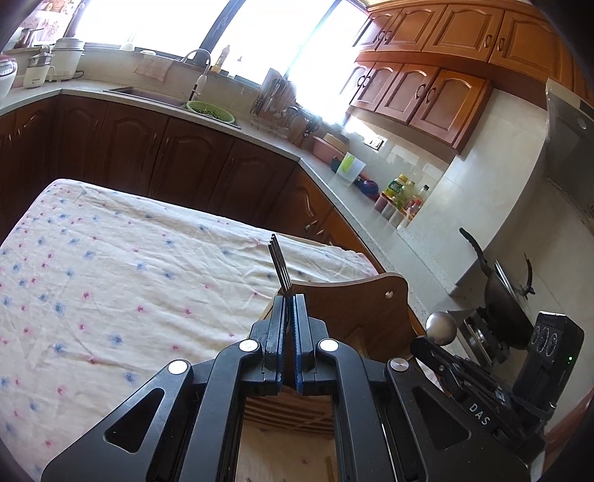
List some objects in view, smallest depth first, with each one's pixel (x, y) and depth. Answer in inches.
1. metal sink: [131, 91]; 35.2 in
2. seasoning jar: [397, 216]; 37.6 in
3. seasoning jar: [388, 210]; 39.3 in
4. seasoning jar: [383, 200]; 40.4 in
5. green basin: [203, 108]; 40.9 in

